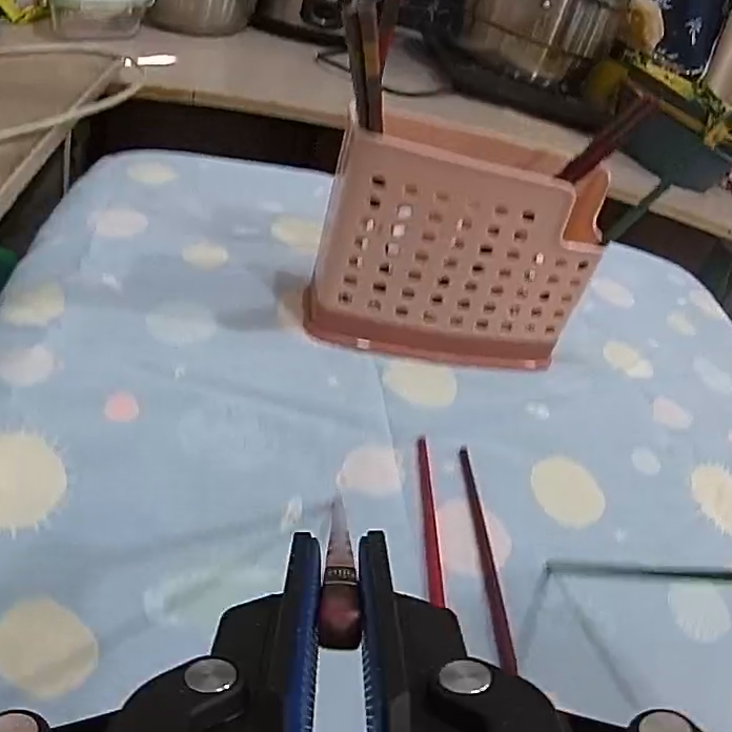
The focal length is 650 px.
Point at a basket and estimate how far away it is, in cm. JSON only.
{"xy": [455, 251], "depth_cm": 38.7}
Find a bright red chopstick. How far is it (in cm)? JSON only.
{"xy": [427, 489], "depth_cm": 35.2}
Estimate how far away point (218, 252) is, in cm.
47.9
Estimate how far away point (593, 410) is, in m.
0.439
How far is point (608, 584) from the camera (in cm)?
32.8
